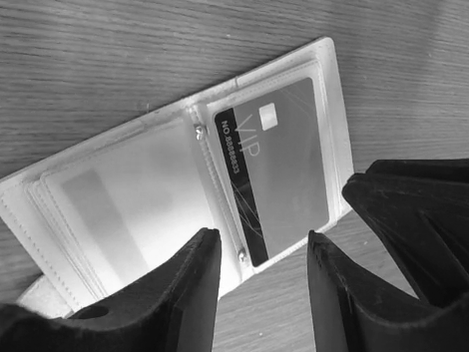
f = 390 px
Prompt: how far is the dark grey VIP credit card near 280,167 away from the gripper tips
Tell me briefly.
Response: My estimate: 0.055 m.

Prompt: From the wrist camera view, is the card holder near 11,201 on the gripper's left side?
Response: yep

